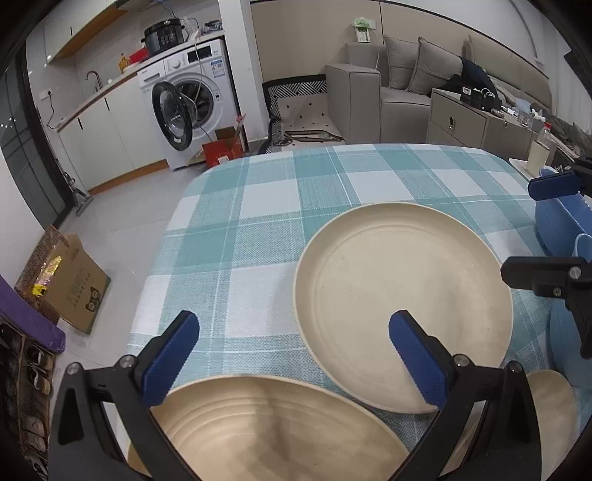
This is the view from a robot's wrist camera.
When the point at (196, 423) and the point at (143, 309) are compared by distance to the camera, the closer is the point at (196, 423).
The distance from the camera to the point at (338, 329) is 7 inches.
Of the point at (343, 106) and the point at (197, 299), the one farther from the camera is the point at (343, 106).
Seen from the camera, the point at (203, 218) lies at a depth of 11 inches.
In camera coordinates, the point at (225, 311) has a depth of 7 inches.
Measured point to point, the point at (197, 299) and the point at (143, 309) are 3 inches apart.
